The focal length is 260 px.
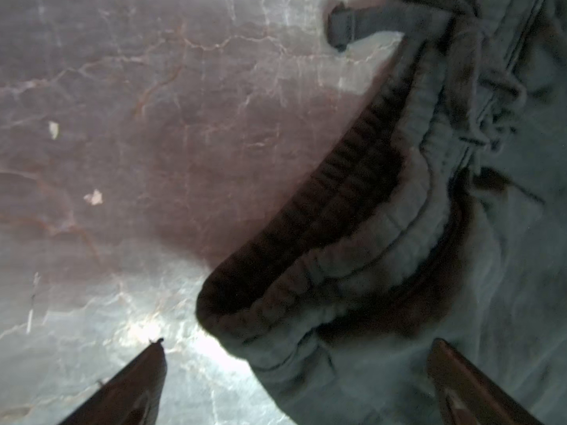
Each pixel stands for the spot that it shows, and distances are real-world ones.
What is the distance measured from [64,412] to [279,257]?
0.118 metres

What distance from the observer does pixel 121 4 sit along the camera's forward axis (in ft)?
0.364

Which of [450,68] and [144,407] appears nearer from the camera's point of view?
[144,407]

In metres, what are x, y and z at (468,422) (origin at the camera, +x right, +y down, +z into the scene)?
(0.056, 0.059, 0.079)

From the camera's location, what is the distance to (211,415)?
0.483 ft

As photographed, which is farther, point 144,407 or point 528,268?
point 528,268

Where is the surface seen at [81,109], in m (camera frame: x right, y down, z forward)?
(-0.083, -0.040, 0.114)

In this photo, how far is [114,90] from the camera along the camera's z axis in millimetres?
115

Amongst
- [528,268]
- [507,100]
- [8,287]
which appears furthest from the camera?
[528,268]

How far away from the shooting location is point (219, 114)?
12.5 cm

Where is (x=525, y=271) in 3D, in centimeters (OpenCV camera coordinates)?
(15.8, 3.6, 16.6)

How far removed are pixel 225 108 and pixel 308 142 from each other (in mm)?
43

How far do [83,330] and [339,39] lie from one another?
17.6cm

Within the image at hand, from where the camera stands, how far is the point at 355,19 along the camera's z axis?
127 mm

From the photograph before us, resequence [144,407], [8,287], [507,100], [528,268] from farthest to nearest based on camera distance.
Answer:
1. [528,268]
2. [507,100]
3. [8,287]
4. [144,407]

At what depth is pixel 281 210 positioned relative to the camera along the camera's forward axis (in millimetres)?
137

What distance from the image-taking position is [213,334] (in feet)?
0.373

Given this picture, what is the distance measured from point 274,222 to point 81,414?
0.296 feet

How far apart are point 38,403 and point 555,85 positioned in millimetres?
313

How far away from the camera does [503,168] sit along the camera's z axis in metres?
0.152

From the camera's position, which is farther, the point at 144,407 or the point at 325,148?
the point at 325,148

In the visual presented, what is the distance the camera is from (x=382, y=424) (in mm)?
158

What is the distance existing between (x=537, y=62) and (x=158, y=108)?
0.209m
